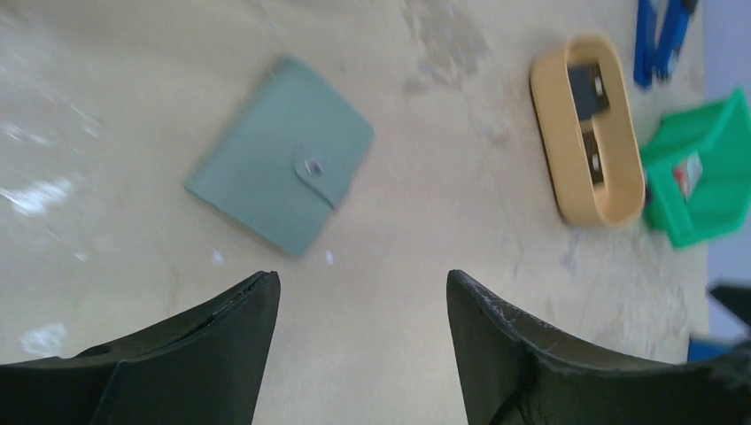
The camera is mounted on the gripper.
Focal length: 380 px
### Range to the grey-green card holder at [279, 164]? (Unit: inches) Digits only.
9.0

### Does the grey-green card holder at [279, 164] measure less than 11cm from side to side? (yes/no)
yes

